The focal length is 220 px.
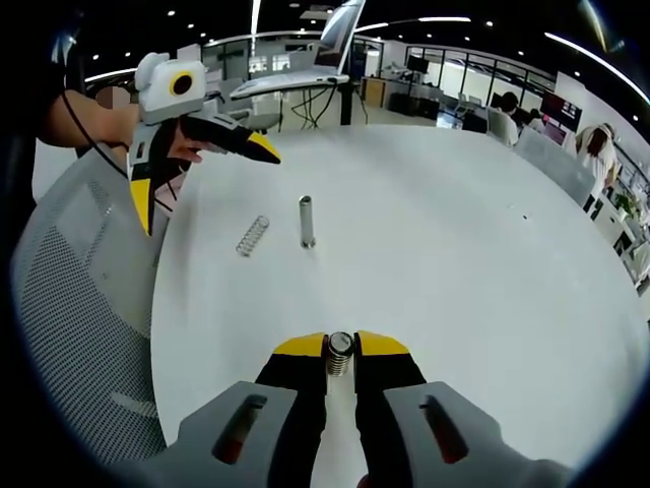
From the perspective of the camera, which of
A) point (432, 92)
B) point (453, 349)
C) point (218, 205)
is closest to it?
point (453, 349)

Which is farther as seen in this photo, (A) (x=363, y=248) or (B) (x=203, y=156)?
(B) (x=203, y=156)

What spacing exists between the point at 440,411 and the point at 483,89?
6.422 meters

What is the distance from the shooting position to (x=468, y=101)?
3743 millimetres

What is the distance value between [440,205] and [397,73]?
5.595 m

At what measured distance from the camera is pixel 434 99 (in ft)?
13.033

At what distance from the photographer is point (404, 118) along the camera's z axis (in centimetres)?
388.9

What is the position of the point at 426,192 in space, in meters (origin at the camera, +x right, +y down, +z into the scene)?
(0.150, -0.079, 0.322)

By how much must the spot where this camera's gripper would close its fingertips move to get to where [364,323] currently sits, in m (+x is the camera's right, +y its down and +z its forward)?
(0.021, 0.007, 0.044)

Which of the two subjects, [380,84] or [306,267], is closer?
[306,267]

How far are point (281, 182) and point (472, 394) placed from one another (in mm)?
360

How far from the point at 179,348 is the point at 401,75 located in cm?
585.7

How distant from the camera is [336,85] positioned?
0.396 metres

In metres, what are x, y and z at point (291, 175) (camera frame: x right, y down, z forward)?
(-0.069, -0.108, 0.339)

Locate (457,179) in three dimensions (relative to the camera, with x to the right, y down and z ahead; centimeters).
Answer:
(25.0, -12.4, 37.2)

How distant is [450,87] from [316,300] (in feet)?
20.318

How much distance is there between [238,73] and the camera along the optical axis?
348.3 centimetres

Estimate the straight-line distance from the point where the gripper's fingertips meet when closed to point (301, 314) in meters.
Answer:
0.057

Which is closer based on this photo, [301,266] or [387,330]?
[387,330]

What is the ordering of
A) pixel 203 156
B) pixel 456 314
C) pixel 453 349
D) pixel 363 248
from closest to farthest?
pixel 453 349, pixel 456 314, pixel 363 248, pixel 203 156

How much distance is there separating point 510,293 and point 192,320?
0.340m

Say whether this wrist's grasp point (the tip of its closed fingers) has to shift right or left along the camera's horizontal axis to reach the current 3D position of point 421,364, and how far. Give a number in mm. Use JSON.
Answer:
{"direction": "right", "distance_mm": 67}

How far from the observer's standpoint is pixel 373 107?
14.042 feet

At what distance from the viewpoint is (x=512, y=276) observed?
0.666ft

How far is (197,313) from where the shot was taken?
16.3cm

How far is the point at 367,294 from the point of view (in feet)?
0.623

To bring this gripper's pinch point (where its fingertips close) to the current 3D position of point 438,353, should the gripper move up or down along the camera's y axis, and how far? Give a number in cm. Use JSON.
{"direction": "down", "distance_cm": 3.2}
